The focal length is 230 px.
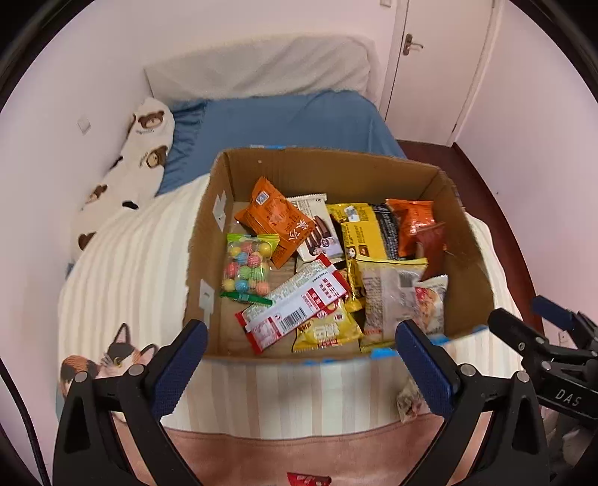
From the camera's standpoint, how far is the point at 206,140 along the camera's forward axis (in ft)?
3.181

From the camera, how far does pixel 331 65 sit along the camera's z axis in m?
1.058

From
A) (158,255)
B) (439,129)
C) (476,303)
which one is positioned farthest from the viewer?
(439,129)

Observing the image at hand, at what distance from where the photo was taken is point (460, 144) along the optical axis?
1.592m

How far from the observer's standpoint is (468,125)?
1388 millimetres

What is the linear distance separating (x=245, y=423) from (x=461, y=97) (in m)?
2.261

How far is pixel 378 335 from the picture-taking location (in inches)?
9.44

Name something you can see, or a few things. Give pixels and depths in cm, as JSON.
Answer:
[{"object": "white pillow", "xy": [262, 70], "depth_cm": 105.0}, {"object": "bed", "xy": [291, 119], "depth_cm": 104.3}, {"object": "bear-print cushion", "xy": [145, 150], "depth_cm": 85.3}]

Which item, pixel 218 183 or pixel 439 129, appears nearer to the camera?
pixel 218 183

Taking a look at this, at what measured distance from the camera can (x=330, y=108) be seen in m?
1.090

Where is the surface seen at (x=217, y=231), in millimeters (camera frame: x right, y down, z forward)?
(-99, -23, 262)

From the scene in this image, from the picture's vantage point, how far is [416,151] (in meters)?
1.621

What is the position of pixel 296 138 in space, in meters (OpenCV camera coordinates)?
(-0.016, -0.516, 0.968)

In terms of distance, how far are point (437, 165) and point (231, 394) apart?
199.1 centimetres

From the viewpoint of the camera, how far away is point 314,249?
0.949 ft

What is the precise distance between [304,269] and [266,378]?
140 mm

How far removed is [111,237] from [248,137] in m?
0.843

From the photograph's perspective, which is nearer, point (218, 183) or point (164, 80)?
point (218, 183)
